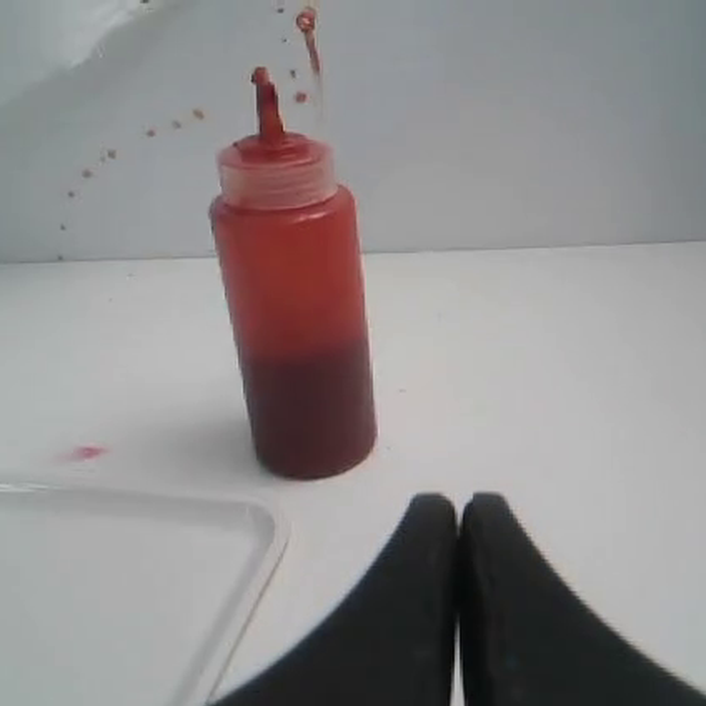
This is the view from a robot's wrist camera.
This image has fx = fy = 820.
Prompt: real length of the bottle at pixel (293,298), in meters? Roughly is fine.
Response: Roughly 0.21 meters

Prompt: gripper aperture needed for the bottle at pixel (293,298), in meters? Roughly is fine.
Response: Roughly 0.07 meters

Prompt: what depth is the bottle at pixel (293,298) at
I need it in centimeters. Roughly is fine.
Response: Roughly 40 centimeters

